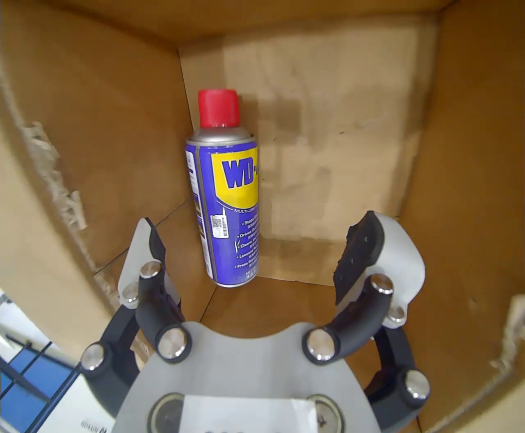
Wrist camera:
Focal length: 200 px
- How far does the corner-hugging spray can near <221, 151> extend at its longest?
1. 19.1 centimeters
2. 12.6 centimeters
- 1.
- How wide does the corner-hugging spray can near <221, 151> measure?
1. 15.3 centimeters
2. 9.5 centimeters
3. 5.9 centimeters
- 3.
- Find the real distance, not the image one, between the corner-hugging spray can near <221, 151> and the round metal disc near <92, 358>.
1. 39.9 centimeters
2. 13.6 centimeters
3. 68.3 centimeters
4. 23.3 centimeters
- 2.
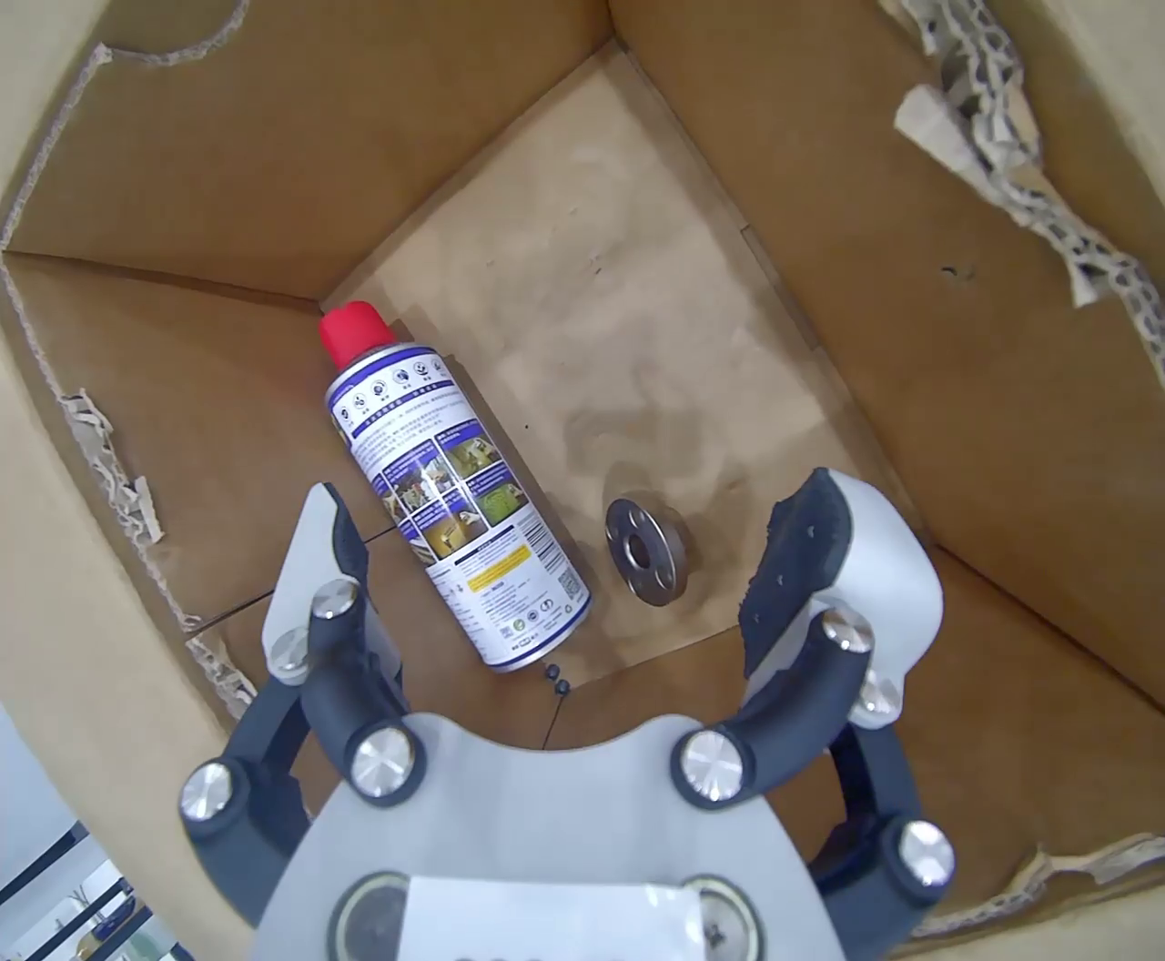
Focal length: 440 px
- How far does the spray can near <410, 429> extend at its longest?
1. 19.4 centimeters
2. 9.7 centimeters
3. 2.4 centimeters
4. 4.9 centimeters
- 1.
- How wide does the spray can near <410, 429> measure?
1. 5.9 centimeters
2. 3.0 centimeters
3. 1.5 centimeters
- 1.
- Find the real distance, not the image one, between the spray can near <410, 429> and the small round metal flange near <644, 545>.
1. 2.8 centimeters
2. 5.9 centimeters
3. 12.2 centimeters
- 3.
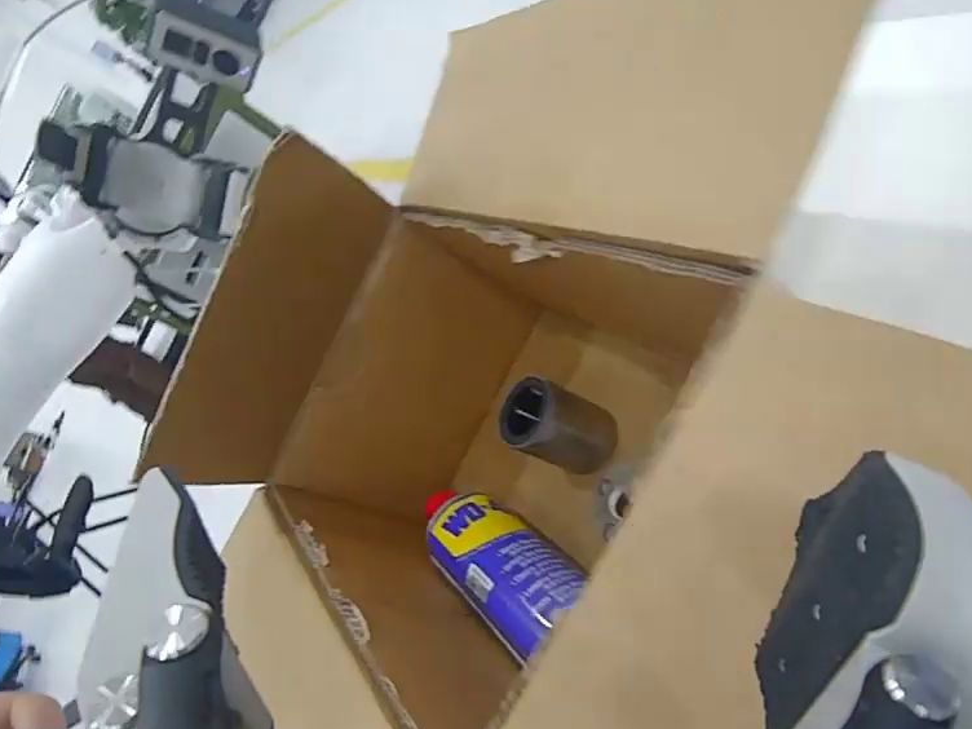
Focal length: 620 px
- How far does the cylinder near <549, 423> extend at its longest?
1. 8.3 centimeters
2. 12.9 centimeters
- 1.
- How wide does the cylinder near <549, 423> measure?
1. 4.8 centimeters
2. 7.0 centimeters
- 1.
